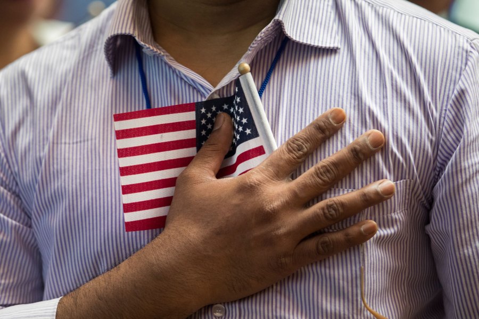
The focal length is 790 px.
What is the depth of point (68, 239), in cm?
64.4
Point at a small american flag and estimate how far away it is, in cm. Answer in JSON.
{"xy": [177, 148], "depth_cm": 62.6}
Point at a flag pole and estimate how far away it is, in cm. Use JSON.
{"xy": [257, 107], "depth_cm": 59.2}
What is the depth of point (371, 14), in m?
0.634
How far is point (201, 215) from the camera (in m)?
0.593
